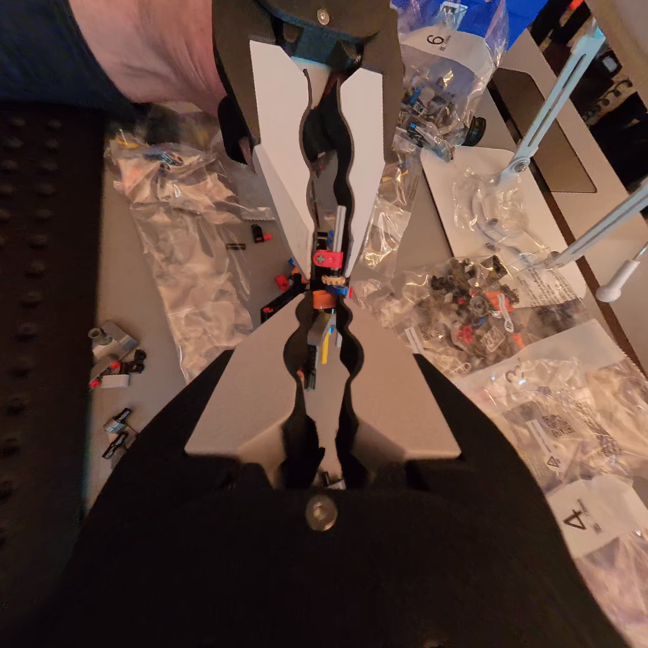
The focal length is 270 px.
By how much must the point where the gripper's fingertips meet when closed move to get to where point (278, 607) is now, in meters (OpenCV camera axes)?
(-0.007, 0.056, -0.113)

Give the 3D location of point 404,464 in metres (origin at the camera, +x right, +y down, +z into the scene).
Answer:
(0.018, 0.032, 0.062)

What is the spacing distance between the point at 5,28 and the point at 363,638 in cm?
34.0

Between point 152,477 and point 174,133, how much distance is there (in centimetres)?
30.5

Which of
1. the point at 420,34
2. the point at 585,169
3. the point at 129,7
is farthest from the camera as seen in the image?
the point at 585,169

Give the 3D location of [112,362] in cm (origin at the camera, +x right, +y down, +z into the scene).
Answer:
(-14.4, 2.6, 18.5)

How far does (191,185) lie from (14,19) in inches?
5.22

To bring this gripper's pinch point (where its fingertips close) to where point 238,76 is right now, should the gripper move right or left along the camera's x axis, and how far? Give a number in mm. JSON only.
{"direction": "left", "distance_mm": 36}

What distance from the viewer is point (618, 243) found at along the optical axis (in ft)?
1.202

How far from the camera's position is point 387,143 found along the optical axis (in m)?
0.145

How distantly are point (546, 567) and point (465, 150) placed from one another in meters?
0.433

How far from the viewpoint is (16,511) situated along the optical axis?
0.461 ft

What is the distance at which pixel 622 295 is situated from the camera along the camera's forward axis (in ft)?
1.094

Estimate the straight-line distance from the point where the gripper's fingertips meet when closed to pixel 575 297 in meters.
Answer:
0.267

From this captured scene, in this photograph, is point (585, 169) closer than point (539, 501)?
No

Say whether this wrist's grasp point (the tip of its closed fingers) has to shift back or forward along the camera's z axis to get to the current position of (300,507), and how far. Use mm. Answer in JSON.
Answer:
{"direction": "back", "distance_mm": 102}

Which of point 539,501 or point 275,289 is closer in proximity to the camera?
point 539,501

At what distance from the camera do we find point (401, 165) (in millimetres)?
304

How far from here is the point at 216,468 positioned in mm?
60

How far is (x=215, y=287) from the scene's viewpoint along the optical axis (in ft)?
0.718

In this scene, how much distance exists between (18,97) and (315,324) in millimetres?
303

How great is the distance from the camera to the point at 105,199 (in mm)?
228

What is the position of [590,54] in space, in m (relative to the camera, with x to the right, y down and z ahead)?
(0.230, -0.233, 0.235)

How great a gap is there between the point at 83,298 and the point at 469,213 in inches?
14.78

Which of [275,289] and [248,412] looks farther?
[275,289]

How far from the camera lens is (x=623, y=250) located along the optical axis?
14.34 inches

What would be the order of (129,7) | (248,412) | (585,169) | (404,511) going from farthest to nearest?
1. (585,169)
2. (129,7)
3. (248,412)
4. (404,511)
